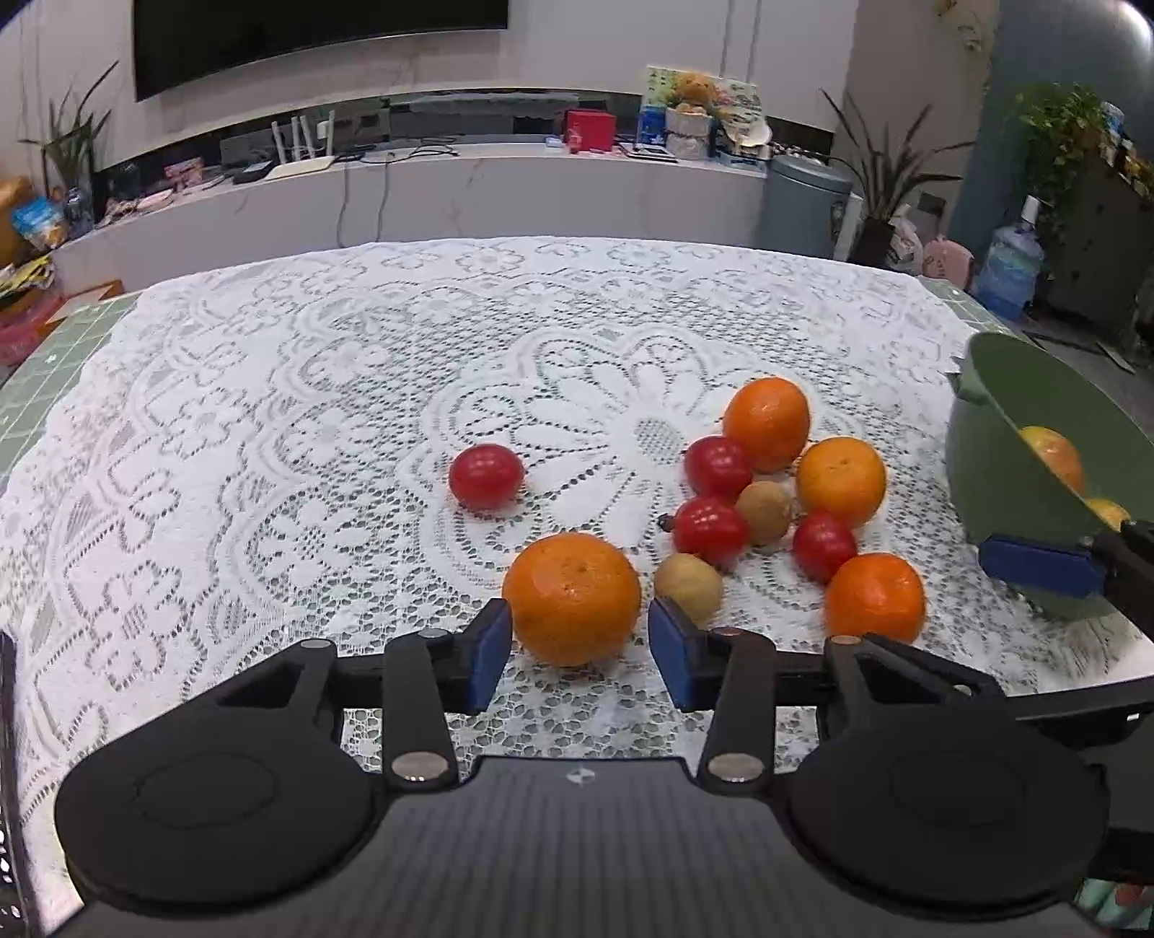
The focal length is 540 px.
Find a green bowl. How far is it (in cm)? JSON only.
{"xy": [1003, 490], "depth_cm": 19.3}
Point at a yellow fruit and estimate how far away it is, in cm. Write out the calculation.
Pixel: (683, 578)
Edges: (660, 564), (719, 607)
Apparent span = √((719 − 660)² + (607 − 564)²) = 73 px
Actual span ≈ 2.7 cm
Depth = focal length × actual span / apparent span = 540 × 2.7 / 73 = 20.0 cm
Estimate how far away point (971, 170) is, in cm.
157.8
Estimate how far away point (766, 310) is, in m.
0.41
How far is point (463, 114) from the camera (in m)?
1.38
